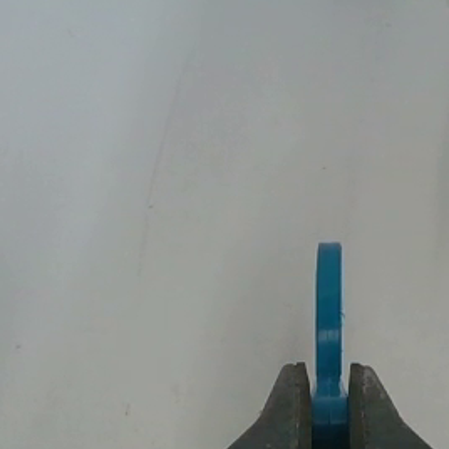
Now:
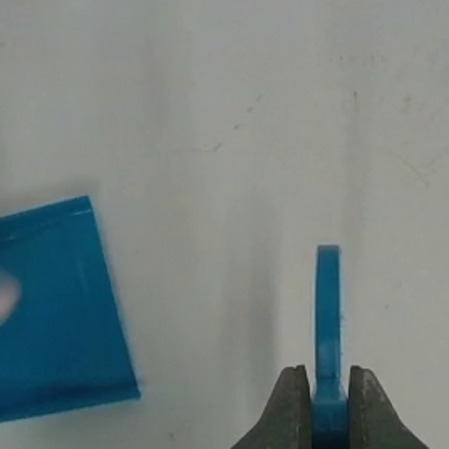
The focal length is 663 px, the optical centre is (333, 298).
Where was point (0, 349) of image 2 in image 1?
hidden
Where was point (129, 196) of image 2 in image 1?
[419, 290]
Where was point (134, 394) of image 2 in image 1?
out of view
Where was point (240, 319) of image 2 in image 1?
out of view
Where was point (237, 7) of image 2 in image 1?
out of view
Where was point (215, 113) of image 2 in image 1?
out of view
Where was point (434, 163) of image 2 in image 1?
out of view
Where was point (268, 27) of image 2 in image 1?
out of view
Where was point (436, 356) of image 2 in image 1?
out of view
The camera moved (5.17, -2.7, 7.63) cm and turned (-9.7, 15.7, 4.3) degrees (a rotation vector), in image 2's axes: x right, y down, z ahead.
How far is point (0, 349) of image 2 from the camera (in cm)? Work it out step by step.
Match in image 1: hidden, so can't triangulate
Depth by eye ≈ 38.2 cm
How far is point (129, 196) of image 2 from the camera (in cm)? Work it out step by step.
Match in image 1: (419, 290)
Lens distortion: small
Without the rotation = (419, 290) rotated by (9.7, -15.7, -4.3) degrees = (231, 176)
Disparity in x = 231 - 129 = 102 px
Pixels from centre = 231 - 333 = -102 px
Depth = (focal length × move right - pixels from centre × move ahead) / disparity = (663 × 5.17 - (-102) × 7.63) / 102 = (3427.71 - (-778.26)) / 102 = 4205.97 / 102 = 41.2 cm
